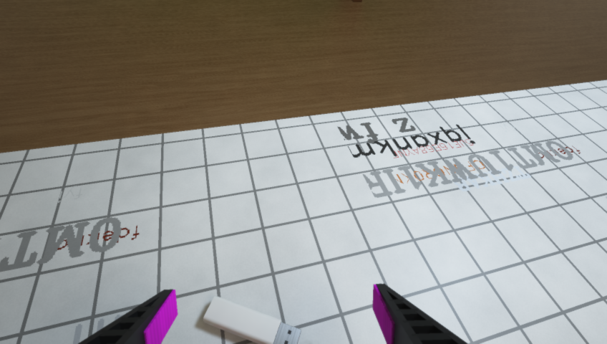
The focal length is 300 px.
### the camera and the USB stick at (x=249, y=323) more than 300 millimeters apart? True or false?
false

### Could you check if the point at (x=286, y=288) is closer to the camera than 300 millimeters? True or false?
true

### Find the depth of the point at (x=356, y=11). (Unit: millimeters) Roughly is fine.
about 2233 millimeters

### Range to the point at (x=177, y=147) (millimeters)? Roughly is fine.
about 255 millimeters

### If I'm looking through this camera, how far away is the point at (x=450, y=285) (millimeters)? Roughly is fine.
about 192 millimeters

